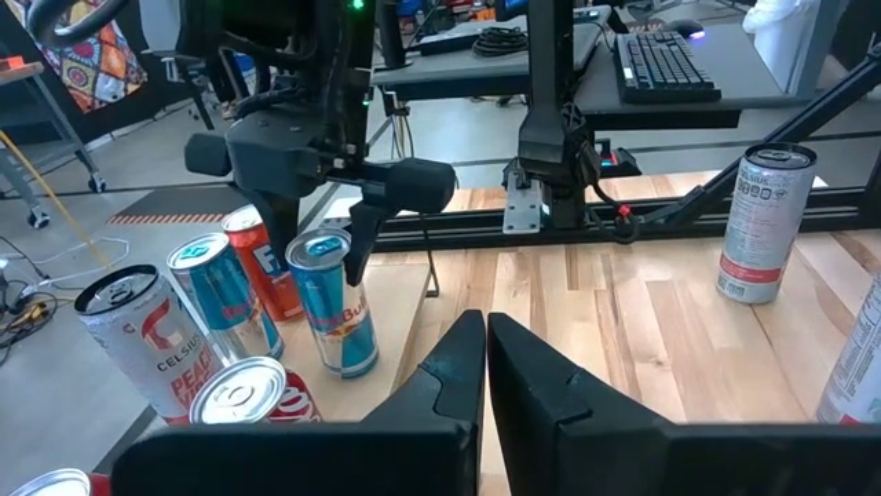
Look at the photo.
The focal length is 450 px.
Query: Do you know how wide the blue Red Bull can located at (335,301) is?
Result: 4.9 cm
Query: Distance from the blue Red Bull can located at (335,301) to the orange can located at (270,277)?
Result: 13.8 cm
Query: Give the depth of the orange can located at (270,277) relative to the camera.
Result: 45.2 cm
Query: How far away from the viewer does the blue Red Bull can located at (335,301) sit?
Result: 35.0 cm
